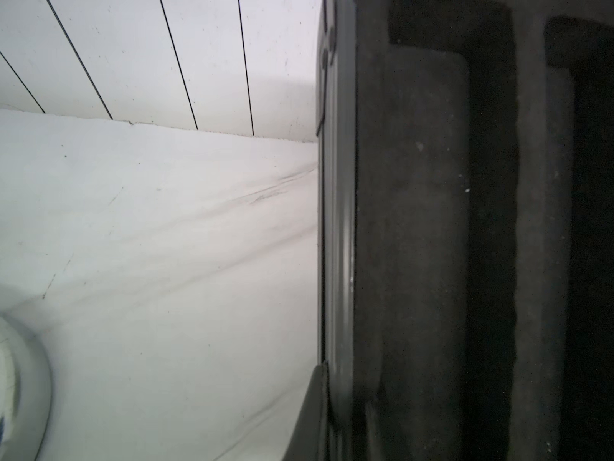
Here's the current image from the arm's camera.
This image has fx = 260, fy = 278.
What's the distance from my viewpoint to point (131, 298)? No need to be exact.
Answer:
18 cm
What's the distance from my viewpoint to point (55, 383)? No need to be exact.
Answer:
15 cm
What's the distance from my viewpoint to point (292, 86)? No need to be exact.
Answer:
25 cm
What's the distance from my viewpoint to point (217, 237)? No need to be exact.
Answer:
21 cm
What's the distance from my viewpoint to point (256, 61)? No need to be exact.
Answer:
24 cm
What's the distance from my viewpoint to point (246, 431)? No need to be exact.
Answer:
15 cm
